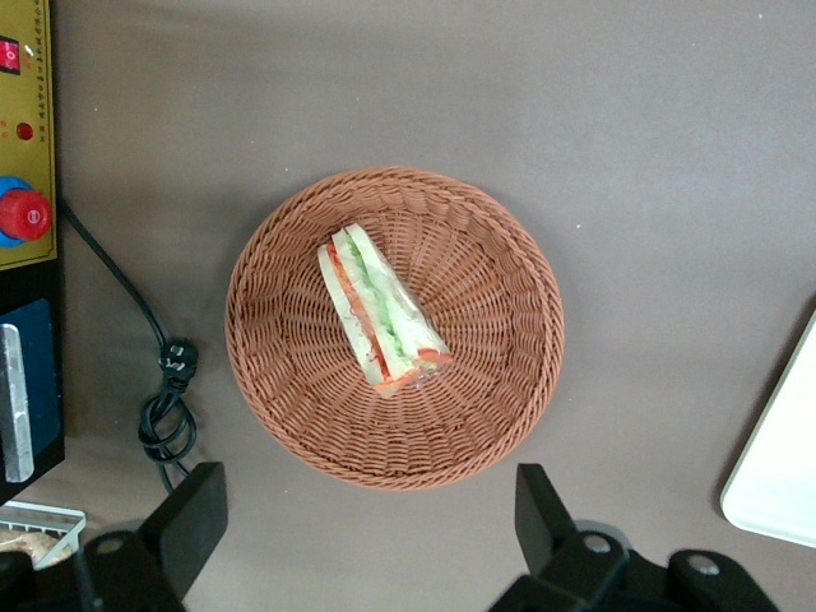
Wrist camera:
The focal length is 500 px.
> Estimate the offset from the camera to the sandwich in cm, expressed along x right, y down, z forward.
(-2.4, -0.2, 37.5)
